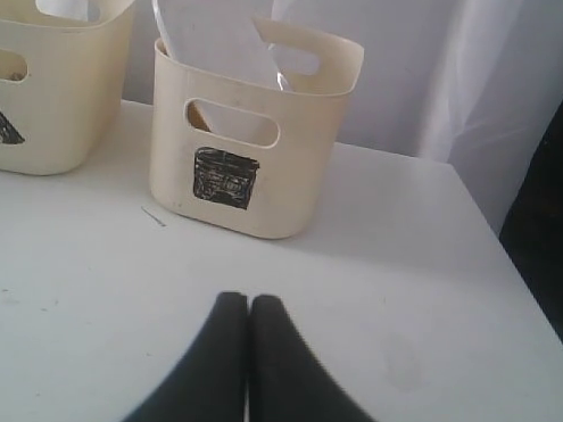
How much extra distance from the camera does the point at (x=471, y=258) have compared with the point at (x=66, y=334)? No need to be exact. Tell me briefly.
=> Close to 21cm.
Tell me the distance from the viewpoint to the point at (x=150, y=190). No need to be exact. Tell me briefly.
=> 58cm or so.
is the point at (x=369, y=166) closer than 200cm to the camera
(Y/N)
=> Y
